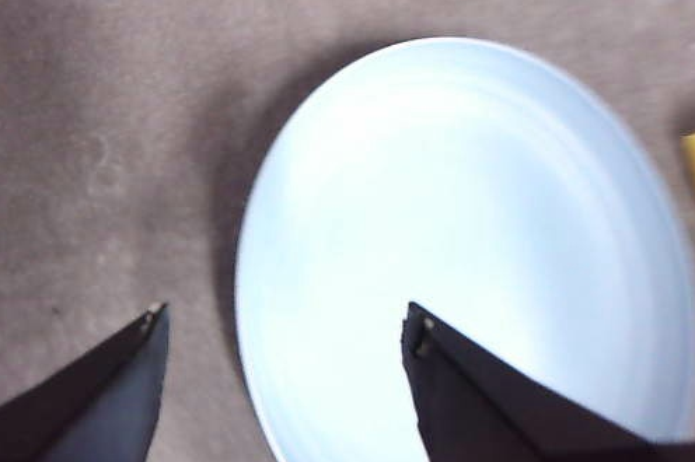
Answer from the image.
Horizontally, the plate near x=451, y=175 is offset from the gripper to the right.
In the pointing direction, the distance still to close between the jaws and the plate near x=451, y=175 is 13.8 centimetres.
